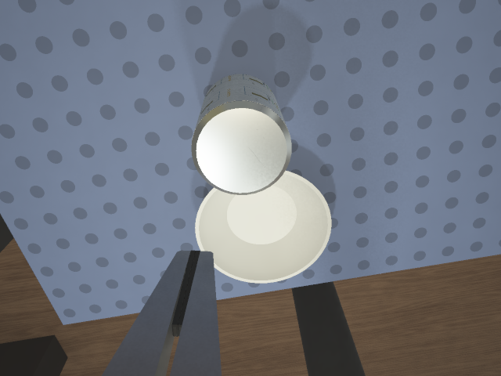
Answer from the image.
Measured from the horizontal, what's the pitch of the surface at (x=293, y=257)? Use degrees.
46°
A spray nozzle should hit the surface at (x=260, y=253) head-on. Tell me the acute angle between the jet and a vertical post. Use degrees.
43°
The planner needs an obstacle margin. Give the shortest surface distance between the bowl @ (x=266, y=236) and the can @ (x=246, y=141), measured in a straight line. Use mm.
10 mm
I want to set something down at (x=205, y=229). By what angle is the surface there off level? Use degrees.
49°
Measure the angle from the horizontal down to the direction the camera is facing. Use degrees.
63°
